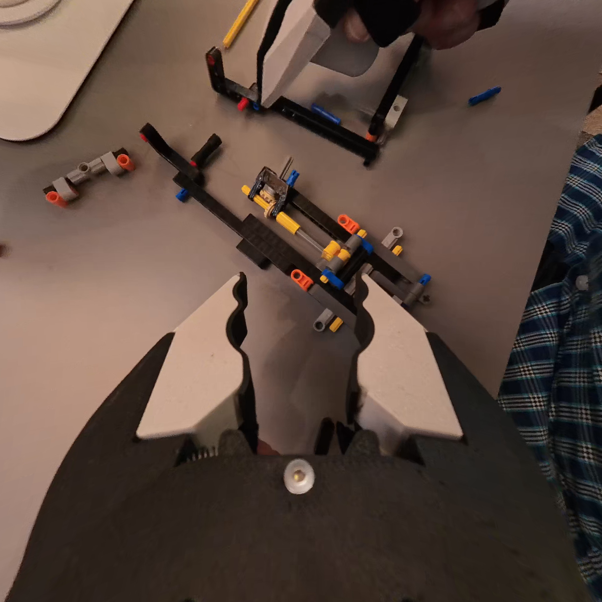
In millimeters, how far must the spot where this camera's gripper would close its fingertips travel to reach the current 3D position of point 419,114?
158

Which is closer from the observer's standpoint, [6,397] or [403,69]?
[6,397]

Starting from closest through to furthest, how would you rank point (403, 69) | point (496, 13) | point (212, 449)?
1. point (212, 449)
2. point (496, 13)
3. point (403, 69)

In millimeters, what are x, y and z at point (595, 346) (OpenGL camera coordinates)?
(178, -28, -153)

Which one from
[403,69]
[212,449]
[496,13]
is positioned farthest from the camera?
[403,69]

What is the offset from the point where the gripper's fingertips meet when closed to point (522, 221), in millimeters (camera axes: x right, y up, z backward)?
(161, 42, -31)

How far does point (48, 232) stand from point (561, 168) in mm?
369

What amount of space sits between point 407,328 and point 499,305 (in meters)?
0.129

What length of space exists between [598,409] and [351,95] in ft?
0.844

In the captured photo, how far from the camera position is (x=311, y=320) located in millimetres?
170

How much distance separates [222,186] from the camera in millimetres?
179

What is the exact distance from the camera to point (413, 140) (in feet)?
0.616

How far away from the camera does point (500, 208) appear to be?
184 mm

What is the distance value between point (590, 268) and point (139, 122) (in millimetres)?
334

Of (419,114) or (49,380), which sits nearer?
(49,380)

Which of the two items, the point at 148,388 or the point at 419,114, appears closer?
the point at 148,388

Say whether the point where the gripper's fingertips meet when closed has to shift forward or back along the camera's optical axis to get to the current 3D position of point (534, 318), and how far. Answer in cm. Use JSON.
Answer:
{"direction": "forward", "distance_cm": 2.9}

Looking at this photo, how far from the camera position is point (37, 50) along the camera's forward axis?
0.594ft

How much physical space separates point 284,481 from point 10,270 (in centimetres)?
22.8

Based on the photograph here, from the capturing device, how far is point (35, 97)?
177 millimetres

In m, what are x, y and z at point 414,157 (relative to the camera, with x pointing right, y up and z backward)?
(0.084, 0.106, -0.186)

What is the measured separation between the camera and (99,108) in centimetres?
18.2

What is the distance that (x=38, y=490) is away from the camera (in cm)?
15.1

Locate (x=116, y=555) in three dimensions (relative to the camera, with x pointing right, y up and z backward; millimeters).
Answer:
(-29, -40, -40)

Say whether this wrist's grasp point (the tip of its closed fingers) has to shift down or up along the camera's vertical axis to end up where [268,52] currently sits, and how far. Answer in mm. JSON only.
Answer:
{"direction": "up", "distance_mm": 132}

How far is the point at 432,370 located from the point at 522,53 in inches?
11.11

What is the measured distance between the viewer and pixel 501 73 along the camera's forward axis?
0.196 m
